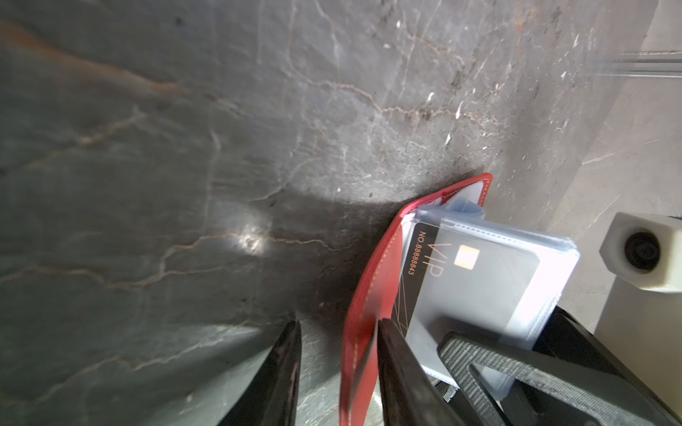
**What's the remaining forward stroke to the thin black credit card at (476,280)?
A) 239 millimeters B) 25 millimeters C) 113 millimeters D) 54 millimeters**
B)

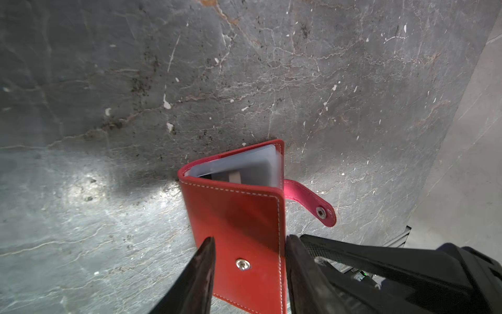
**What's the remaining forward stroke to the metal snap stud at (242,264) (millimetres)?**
6 millimeters.

